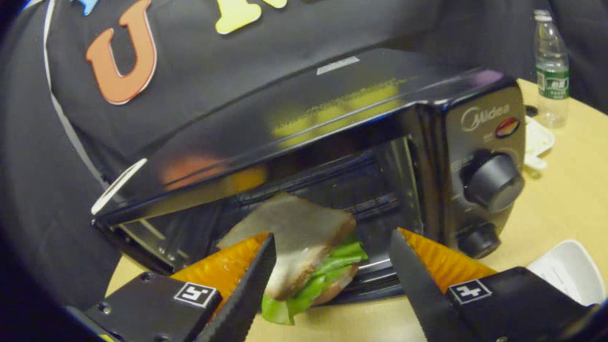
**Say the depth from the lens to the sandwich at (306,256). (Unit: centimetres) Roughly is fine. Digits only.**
19

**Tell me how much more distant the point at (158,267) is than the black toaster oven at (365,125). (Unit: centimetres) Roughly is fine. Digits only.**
8

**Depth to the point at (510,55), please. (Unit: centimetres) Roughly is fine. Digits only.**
37

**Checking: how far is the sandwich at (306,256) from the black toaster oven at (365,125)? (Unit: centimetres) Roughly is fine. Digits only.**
15

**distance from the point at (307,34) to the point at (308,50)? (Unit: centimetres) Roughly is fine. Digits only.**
4

